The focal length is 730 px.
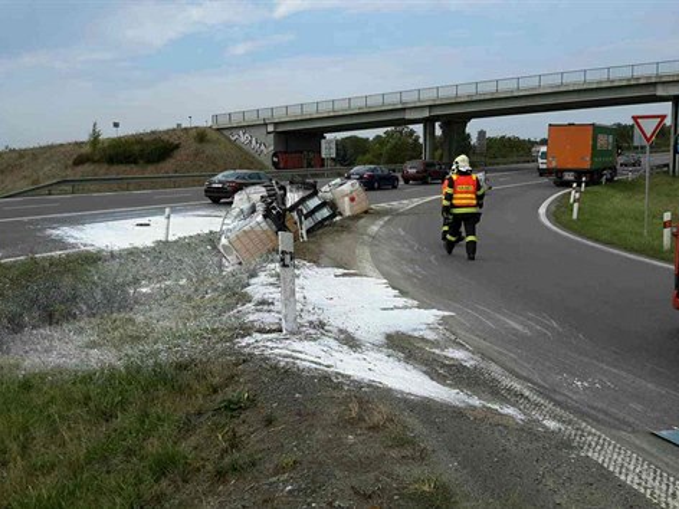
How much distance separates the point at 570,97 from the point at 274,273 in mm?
52225

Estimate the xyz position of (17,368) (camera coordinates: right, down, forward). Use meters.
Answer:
(-2.82, 1.00, 6.29)

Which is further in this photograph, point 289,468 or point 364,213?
point 364,213

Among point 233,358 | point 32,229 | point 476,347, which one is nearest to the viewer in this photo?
point 233,358

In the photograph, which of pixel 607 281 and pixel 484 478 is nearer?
pixel 484 478

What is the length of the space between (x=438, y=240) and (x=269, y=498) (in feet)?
43.7

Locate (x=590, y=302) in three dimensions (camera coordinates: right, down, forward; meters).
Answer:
(3.11, 0.60, 9.23)

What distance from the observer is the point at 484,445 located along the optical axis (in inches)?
164

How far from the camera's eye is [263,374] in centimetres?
527

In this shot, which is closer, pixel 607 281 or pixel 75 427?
pixel 75 427

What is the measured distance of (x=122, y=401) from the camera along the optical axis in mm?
5164

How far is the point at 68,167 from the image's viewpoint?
64505 mm

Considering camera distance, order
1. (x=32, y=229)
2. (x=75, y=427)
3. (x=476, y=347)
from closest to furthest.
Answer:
1. (x=75, y=427)
2. (x=476, y=347)
3. (x=32, y=229)

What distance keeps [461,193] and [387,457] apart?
33.3 ft

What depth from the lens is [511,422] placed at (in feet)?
15.3

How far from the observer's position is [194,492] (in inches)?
148

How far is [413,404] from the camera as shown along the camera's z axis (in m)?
4.76

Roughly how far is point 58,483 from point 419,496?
205cm

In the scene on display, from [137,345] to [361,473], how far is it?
3550 mm

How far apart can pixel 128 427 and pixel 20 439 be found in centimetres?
74

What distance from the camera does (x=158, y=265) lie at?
461 inches

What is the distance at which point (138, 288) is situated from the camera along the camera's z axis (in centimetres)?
991

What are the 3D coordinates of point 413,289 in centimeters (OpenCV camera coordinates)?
(101, 48, 1004)
